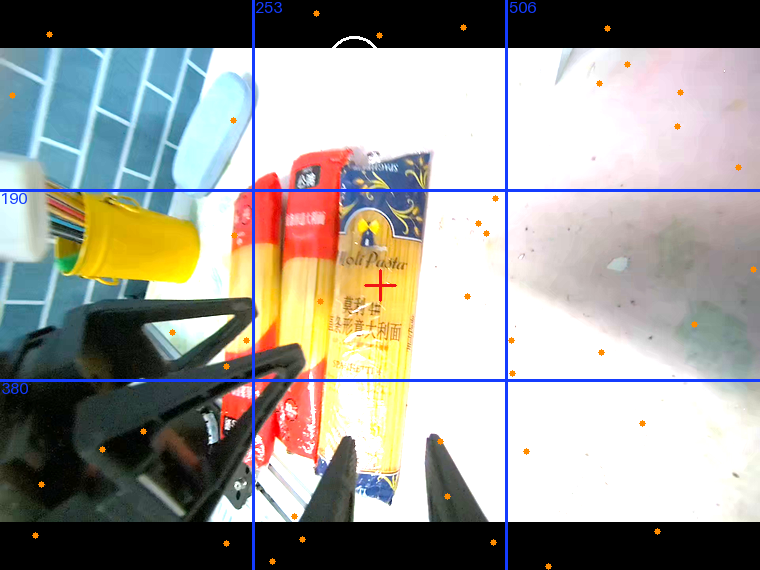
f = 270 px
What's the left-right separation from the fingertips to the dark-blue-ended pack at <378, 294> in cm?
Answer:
0.4 to the left
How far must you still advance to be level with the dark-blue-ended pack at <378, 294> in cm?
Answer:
14.5
